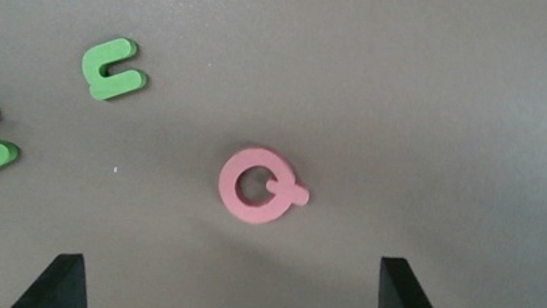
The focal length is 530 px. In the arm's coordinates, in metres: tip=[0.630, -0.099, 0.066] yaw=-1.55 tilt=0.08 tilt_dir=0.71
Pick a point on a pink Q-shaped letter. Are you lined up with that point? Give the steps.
Pink Q-shaped letter: at (283, 186)
Going straight down, the gripper lands at: (250, 224)
Gap right in the picture ≈ 0.014 m
Gap up in the picture ≈ 0.020 m
Picture right, in the arm's axes = (cos(yaw), sin(yaw)) = (cos(-1.55), sin(-1.55)) = (0.021, -1.000)
Picture up, in the arm's axes = (-sin(yaw), cos(yaw)) = (1.000, 0.021)
Move = gap right × picture right + gap up × picture up = 0.014 × (0.021, -1.000) + 0.020 × (1.000, 0.021) = (0.020, -0.014) m
Target = tip + move = (0.630, -0.099) + (0.020, -0.014) = (0.650, -0.113) m
Length of the move = √(0.020² + (-0.014)²) = 0.024 m
Lined up (within 0.02 m)? 0.024 ≥ 0.02, so no
